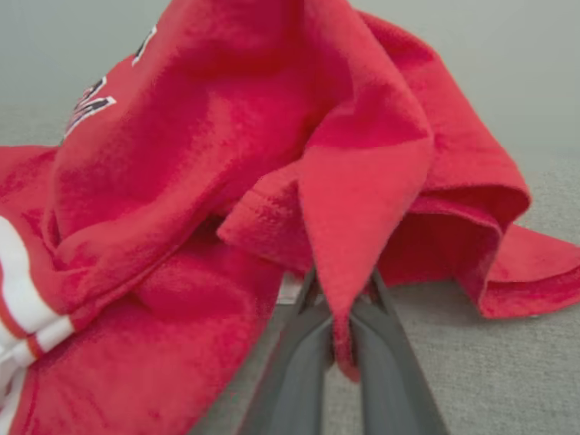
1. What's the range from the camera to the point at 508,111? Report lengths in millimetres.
Around 524 mm.
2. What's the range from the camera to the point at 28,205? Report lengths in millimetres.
Around 192 mm.
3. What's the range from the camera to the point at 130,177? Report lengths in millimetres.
Around 150 mm.
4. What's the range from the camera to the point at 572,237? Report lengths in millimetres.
Around 199 mm.
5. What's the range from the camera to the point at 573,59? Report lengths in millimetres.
Around 457 mm.
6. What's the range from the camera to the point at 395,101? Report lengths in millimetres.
Around 111 mm.
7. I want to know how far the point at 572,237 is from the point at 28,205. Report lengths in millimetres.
Estimated: 286 mm.
